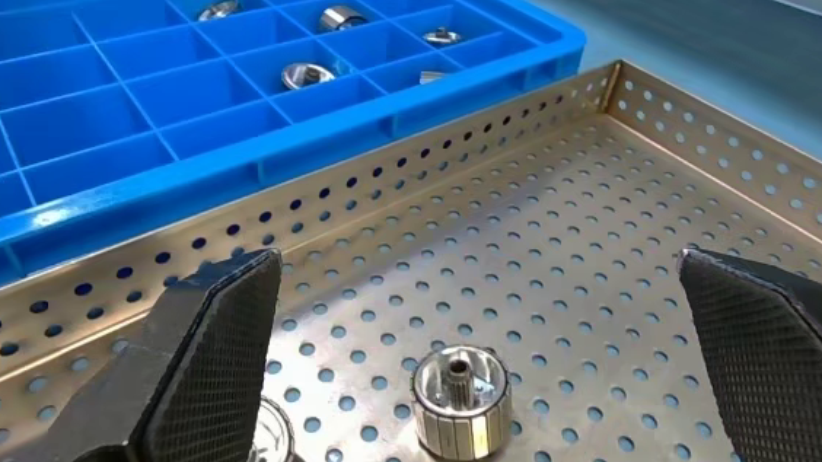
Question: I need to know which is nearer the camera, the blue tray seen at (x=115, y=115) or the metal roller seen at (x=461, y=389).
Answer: Pretty sure it's the metal roller.

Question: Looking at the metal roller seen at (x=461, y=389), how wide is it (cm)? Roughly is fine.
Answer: Just about 3 centimetres.

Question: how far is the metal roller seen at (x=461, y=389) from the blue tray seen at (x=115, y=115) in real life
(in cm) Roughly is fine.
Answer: Straight line: 23 centimetres.

